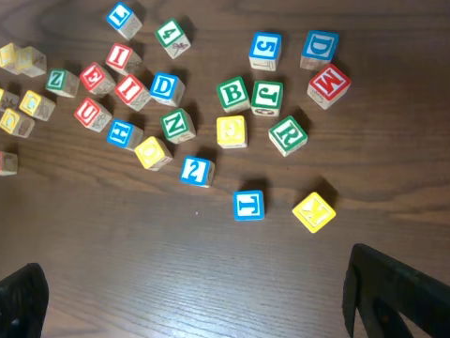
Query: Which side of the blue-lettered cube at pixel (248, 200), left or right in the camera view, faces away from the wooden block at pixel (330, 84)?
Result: left
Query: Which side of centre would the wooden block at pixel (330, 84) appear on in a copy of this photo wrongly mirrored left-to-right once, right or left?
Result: left
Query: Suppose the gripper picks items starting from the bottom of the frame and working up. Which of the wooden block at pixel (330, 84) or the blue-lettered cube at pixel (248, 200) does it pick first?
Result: the blue-lettered cube
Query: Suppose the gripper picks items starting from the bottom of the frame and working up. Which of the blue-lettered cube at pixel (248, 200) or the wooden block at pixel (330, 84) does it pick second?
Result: the wooden block
